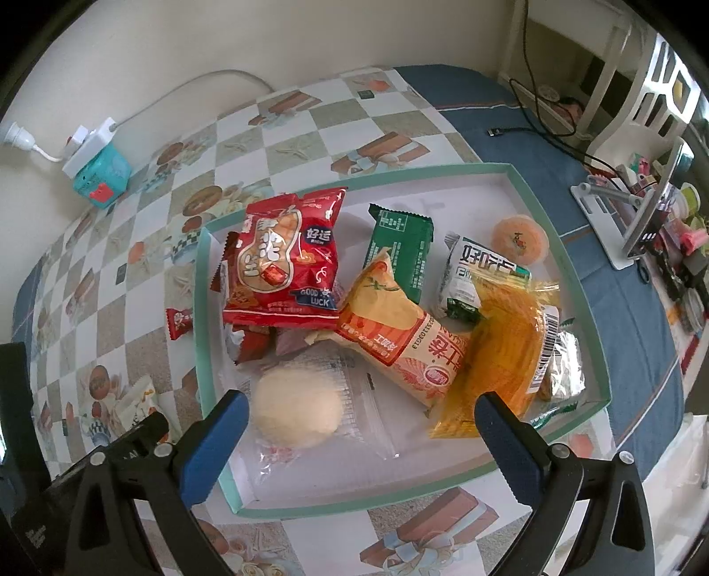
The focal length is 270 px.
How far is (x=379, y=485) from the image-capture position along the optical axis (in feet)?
0.526

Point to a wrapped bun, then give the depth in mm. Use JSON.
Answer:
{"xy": [297, 414], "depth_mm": 140}

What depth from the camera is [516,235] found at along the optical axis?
0.177m

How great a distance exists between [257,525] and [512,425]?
19.9 cm

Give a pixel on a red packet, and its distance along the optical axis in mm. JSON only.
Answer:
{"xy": [288, 261], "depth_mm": 136}

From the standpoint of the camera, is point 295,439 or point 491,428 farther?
point 295,439

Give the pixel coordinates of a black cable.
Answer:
[540,128]

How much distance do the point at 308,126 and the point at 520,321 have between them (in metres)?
0.312

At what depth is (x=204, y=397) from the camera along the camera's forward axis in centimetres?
15.9

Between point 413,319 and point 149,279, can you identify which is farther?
point 149,279

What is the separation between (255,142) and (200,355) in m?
0.263

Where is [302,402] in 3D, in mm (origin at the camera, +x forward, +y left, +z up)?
(144, 31, -50)

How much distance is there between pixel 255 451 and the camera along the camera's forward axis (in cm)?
16.9

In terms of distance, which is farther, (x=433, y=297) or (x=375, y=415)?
(x=433, y=297)

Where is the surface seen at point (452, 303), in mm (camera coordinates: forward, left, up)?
(171, -61, 6)

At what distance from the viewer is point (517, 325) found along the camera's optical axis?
0.125 metres

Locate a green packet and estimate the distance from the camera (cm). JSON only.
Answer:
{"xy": [403, 248], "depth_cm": 18.2}

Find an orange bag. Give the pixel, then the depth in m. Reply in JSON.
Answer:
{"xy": [500, 350], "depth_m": 0.133}

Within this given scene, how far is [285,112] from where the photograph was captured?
28.8 centimetres

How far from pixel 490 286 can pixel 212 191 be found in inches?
11.36

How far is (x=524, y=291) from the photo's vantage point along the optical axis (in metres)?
0.130

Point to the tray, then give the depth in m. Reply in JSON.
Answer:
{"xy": [589, 319], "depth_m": 0.159}

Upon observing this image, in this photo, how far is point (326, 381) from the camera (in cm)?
15.0
